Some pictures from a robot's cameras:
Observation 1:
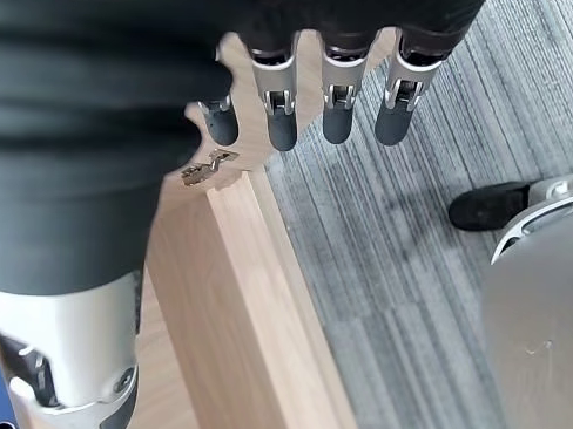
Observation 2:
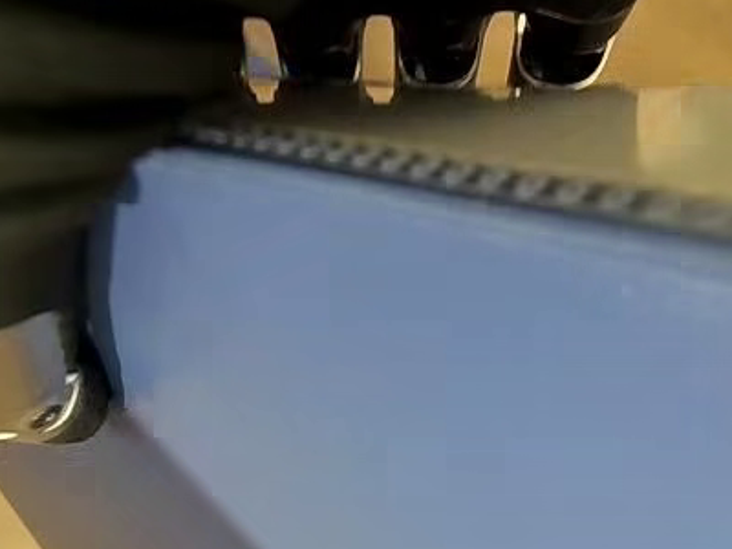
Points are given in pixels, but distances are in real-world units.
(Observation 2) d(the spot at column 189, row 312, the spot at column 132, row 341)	1.5 cm.
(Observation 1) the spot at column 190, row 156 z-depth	7.2 cm.
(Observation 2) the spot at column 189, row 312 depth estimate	7.6 cm.
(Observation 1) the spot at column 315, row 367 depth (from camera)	63.3 cm.
